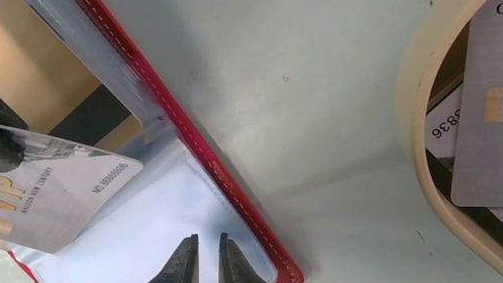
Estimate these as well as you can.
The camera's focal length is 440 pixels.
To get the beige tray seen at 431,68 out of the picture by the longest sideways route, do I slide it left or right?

Left

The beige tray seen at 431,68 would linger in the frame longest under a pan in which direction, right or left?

Right

